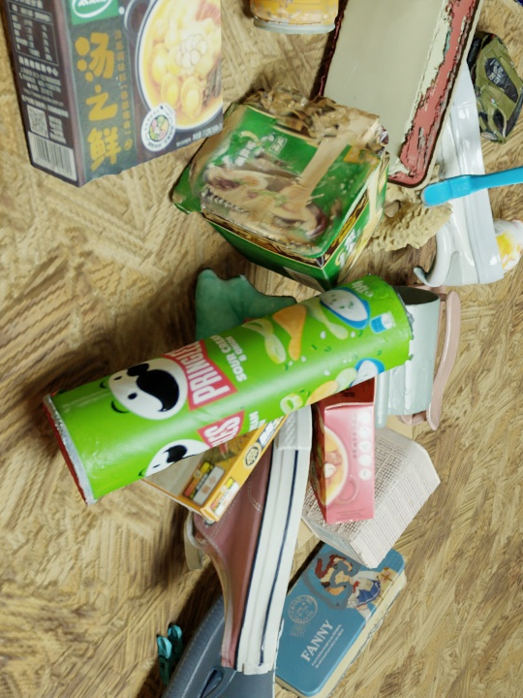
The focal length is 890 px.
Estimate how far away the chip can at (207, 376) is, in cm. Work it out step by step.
Edge pixels: (63, 453), (404, 303)
Physical size across the line of sight ~ 24.3 cm
Size in pixels = sqrt((404 - 63)**2 + (453 - 303)**2) = 373 px
Distance from the camera = focal length * physical size / size in pixels = 890 * 24.3 / 373 = 58.0 cm
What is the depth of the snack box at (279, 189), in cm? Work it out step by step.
Edge pixels: (224, 119), (375, 230)
Physical size across the line of sight ~ 13.2 cm
Size in pixels = sqrt((375 - 224)**2 + (230 - 119)**2) = 187 px
Distance from the camera = focal length * physical size / size in pixels = 890 * 13.2 / 187 = 62.8 cm
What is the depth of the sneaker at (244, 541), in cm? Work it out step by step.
Edge pixels: (299, 409), (250, 675)
Physical size across the line of sight ~ 21.1 cm
Size in pixels = sqrt((299 - 250)**2 + (675 - 409)**2) = 270 px
Distance from the camera = focal length * physical size / size in pixels = 890 * 21.1 / 270 = 69.6 cm
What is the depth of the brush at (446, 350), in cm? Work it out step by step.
Edge pixels: (442, 287), (422, 421)
Physical size across the line of sight ~ 13.4 cm
Size in pixels = sqrt((442 - 422)**2 + (421 - 287)**2) = 135 px
Distance from the camera = focal length * physical size / size in pixels = 890 * 13.4 / 135 = 88.3 cm
